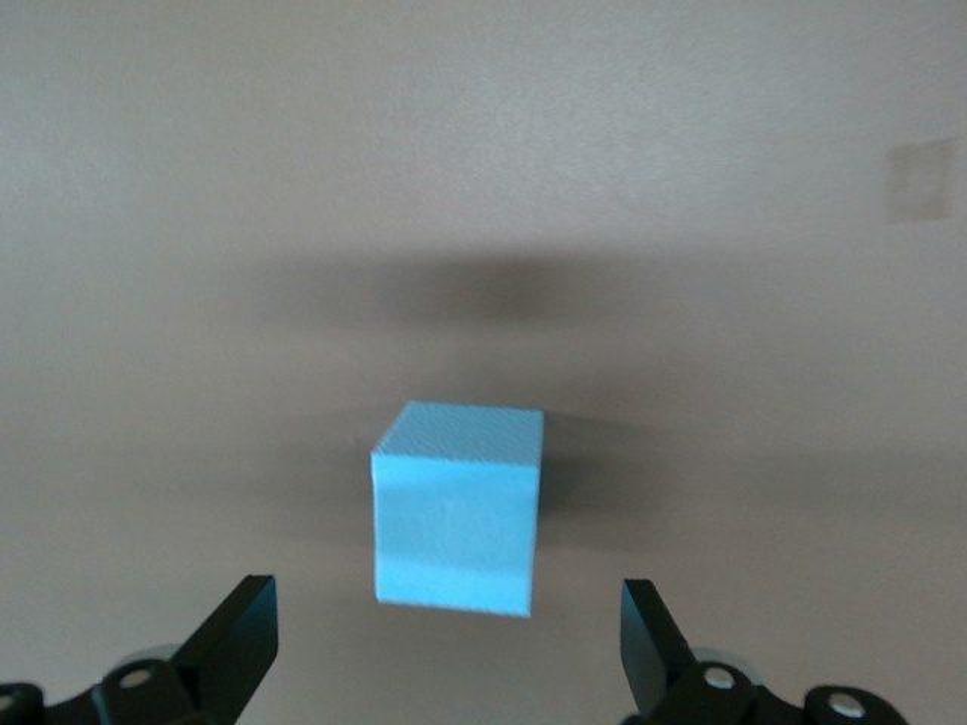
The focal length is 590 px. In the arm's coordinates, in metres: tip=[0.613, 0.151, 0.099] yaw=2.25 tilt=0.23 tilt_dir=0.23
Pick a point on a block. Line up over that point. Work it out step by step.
Block: pixel (458, 506)
Spot straight below the gripper: (470, 513)
Offset right in the picture ≈ -0.005 m
Offset up in the picture ≈ 0.002 m
Picture right, in the arm's axes = (cos(yaw), sin(yaw)) = (cos(2.25), sin(2.25)) = (-0.628, 0.778)
Picture up, in the arm's axes = (-sin(yaw), cos(yaw)) = (-0.778, -0.628)
Move = offset right × picture right + offset up × picture up = -0.005 × (-0.628, 0.778) + 0.002 × (-0.778, -0.628) = (0.002, -0.005) m
Goal = tip + move = (0.613, 0.151) + (0.002, -0.005) = (0.615, 0.146) m
Length of the move = √(0.002² + (-0.005)²) = 0.005 m
Lined up before the move (within 0.02 m)? 0.005 < 0.02, so yes
